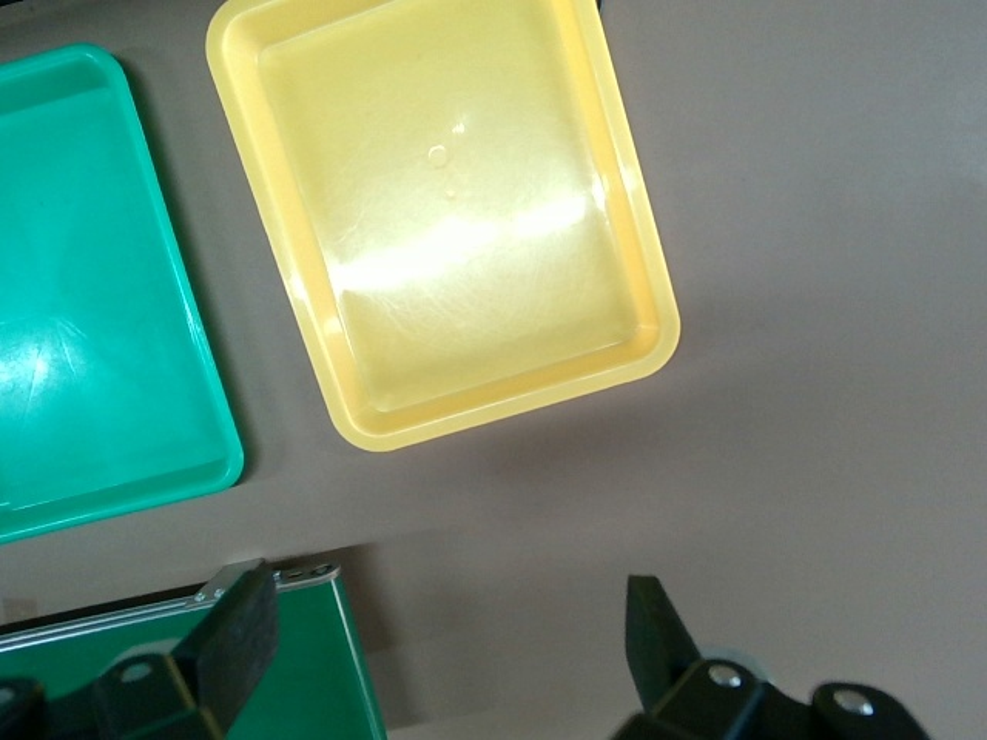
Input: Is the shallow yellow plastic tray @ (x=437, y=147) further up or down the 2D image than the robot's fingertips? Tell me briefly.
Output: In the 2D image, the shallow yellow plastic tray @ (x=437, y=147) appears further up.
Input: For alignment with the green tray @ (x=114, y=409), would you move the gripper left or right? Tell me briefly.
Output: Easy: left.
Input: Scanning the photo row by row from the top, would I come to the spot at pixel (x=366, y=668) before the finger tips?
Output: No.
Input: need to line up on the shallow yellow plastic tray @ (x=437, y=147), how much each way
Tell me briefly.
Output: 31 mm to the left and 193 mm up, roughly.
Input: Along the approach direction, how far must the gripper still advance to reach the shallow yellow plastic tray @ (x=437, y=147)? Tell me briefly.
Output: 300 mm from the fingertips.
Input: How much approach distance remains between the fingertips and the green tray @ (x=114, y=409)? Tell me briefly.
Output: Roughly 318 mm ahead of the tips.
